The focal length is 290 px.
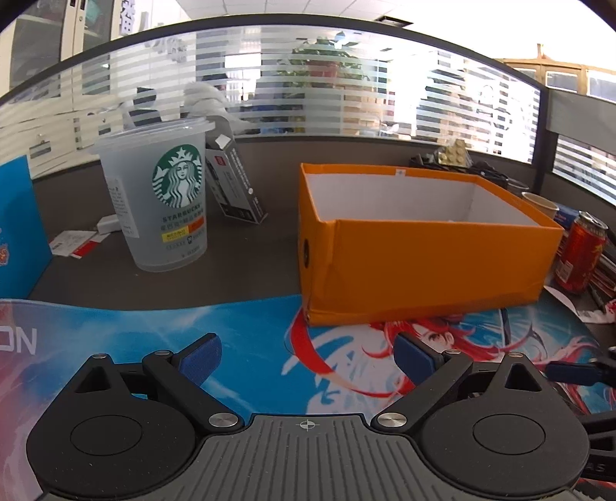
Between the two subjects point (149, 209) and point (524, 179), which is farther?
point (524, 179)

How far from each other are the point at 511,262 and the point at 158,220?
384mm

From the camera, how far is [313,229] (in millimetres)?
227

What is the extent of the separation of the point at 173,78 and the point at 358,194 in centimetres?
36.4

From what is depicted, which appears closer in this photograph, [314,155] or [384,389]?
[384,389]

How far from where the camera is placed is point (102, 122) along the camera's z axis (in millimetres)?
370

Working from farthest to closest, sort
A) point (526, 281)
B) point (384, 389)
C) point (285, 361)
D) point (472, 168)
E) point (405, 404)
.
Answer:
1. point (472, 168)
2. point (526, 281)
3. point (285, 361)
4. point (384, 389)
5. point (405, 404)

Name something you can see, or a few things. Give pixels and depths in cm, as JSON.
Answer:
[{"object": "dark carton", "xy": [235, 184], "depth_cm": 39.0}]

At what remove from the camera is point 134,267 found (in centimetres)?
34.3

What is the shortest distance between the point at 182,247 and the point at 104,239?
0.216 m

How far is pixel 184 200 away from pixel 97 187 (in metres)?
0.292

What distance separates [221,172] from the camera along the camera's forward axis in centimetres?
37.9

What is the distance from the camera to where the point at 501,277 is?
0.805 feet

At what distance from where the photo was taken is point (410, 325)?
262 mm

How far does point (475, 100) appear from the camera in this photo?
1.474 ft

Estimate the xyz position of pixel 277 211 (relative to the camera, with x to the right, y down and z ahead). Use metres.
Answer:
(-0.056, -0.096, 0.495)

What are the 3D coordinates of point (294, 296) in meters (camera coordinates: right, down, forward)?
(-0.015, 0.032, 0.298)

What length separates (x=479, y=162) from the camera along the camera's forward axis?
1.621 feet
